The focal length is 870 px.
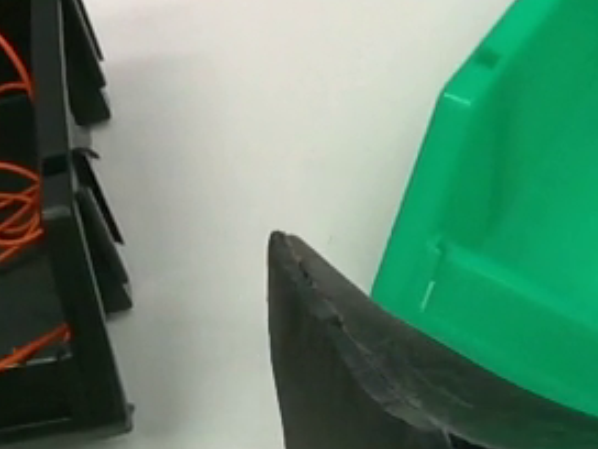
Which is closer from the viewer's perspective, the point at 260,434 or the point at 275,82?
the point at 260,434

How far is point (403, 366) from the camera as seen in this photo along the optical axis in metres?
0.09

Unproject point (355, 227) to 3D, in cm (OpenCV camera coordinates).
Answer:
(1.8, 0.1, 30.5)

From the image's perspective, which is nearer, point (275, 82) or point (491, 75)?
point (491, 75)

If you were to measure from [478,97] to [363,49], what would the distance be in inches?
5.17

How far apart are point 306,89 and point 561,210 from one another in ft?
0.34

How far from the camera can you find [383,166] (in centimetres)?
31.9

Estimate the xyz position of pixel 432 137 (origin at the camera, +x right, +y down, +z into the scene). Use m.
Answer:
(0.034, -0.023, 0.235)

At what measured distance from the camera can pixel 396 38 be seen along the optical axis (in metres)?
0.35

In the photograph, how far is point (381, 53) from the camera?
1.149 ft

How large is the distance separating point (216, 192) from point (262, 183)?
17 millimetres

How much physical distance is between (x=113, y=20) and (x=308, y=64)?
9.7 centimetres

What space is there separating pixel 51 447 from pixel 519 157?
0.17 m

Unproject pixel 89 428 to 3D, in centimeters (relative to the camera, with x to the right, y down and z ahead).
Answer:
(-5.9, 5.6, 24.1)

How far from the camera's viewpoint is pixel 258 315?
0.950 ft

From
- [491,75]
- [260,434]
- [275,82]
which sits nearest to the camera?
[491,75]

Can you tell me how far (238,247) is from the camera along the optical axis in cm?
30.5

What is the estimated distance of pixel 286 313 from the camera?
13.0 centimetres

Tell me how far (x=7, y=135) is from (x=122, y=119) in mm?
47

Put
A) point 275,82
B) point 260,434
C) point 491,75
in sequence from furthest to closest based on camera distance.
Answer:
point 275,82 > point 260,434 > point 491,75

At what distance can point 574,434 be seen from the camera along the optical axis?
0.07 m

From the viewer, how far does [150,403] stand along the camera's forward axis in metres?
0.28
